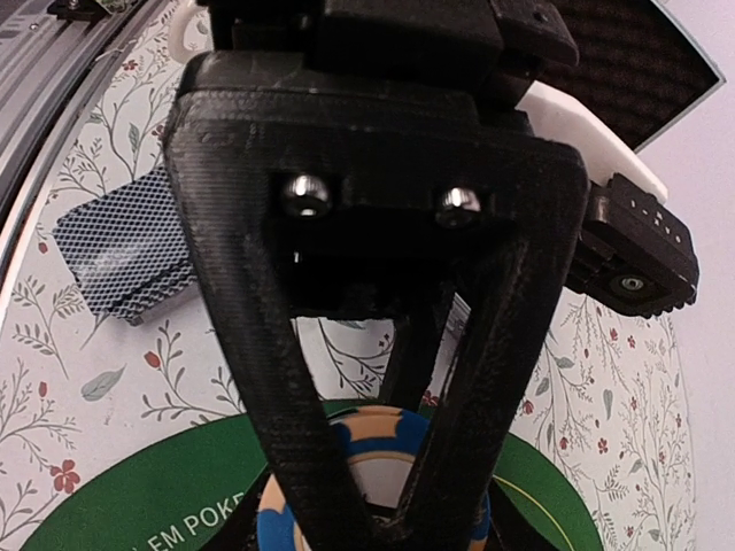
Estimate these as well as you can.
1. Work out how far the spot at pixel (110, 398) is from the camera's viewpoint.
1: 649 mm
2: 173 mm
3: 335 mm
2
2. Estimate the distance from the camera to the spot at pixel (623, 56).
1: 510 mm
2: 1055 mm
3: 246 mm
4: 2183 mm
3
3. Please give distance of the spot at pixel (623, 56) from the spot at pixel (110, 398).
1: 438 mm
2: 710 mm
1
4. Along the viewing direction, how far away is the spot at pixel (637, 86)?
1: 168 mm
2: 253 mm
2
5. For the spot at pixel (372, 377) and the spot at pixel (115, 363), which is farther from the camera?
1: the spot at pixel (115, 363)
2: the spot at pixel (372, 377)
2
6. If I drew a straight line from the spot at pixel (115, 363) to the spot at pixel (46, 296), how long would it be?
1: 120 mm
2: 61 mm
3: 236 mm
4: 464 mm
2
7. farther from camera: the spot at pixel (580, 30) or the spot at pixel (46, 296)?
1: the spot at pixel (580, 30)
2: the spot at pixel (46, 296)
1
